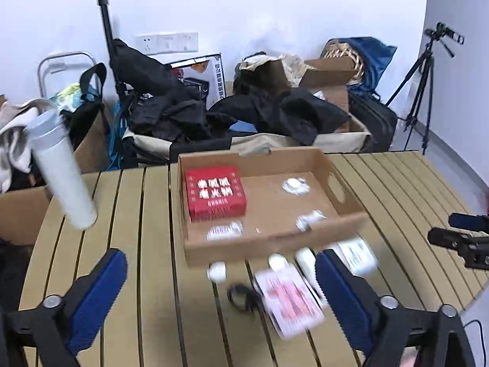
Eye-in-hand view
- Suppose the cardboard box @ (269, 223) gets the label 'smaller item' and the red pack gets 'larger item'. Is that labeling mistaken?
- yes
- Suppose the cardboard box @ (269, 223) and the red pack traded containers that were each made to measure. Which would end up with spare room, the red pack or the cardboard box @ (269, 223)?
- the red pack
